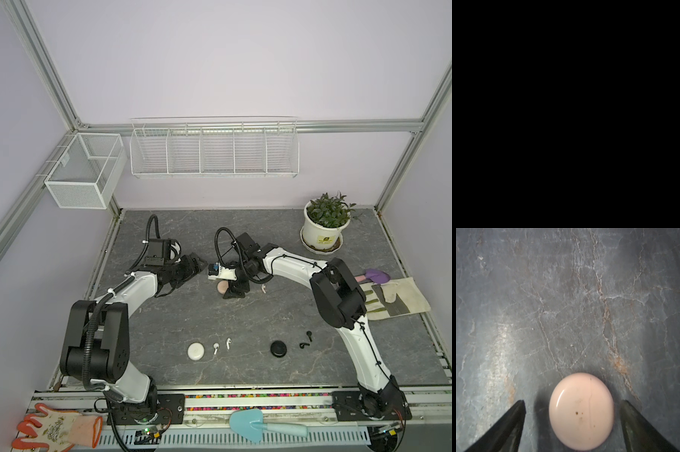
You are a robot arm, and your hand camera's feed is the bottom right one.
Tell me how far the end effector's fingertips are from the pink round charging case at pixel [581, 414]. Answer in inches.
Distance from the claw tips to the pink round charging case at pixel [581, 414] is estimated at 0.4in.
